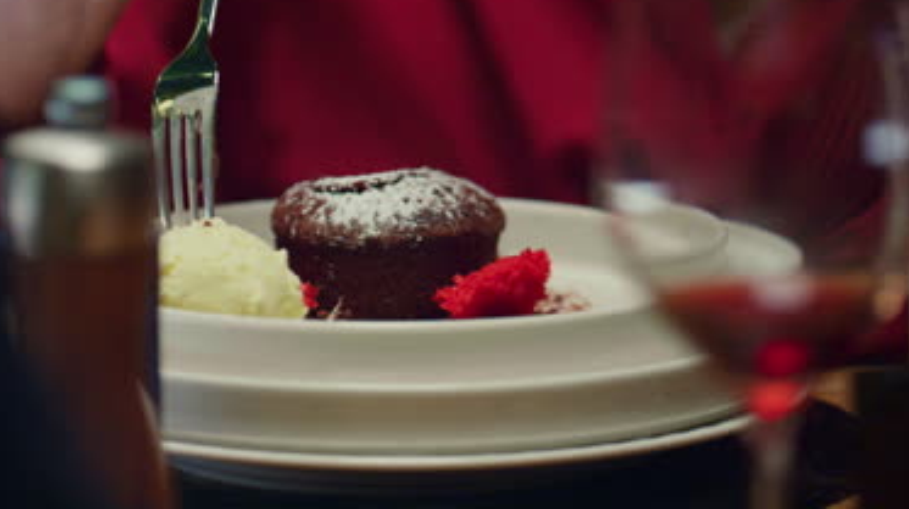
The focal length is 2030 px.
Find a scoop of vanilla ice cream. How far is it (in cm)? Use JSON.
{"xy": [227, 271], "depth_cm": 68.3}
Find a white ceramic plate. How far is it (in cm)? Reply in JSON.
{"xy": [449, 366], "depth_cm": 58.7}
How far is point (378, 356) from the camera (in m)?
0.59
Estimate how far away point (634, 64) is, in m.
0.48
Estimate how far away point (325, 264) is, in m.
0.80
